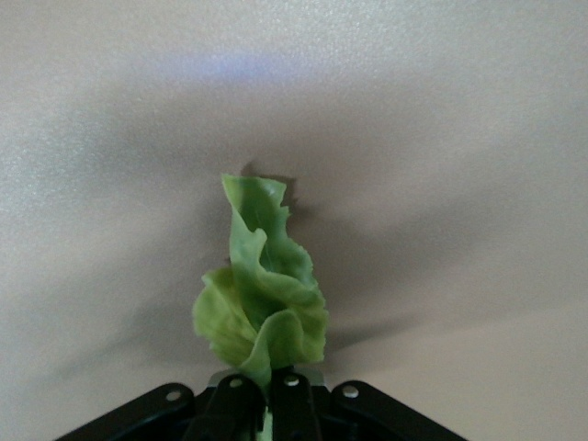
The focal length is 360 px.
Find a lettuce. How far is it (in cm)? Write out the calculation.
Pixel: (260, 312)
Opposite edges: (253, 380), (273, 180)
Size in the image = √((273 - 253)² + (380 - 180)²) = 201 px
Real size ≈ 6.9 cm
Distance from the camera = focal length · real size / size in the image = 360 · 6.9 / 201 = 12.4 cm
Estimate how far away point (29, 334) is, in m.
0.16
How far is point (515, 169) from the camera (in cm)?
12.8
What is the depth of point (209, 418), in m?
0.09
